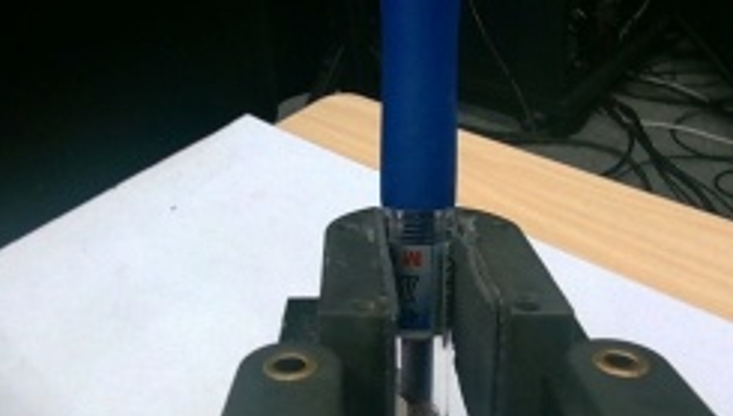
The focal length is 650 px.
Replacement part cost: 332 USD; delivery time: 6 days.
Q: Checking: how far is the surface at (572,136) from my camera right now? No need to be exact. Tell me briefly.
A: Depth: 158 cm.
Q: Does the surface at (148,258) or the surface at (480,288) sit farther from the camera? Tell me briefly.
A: the surface at (148,258)
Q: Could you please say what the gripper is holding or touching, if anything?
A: It is holding a pen with a blue grip between its jaws.
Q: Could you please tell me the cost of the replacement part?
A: 332 USD
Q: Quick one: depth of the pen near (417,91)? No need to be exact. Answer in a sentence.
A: That's 9 cm.
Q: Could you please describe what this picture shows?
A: A dark gripper holds a blue-gripped pen upright above a white sheet on a light wooden table, with tangled cables in the dark background.
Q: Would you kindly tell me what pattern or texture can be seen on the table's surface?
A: The table has a light wood-grain pattern.
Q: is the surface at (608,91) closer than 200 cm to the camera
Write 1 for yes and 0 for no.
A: 1
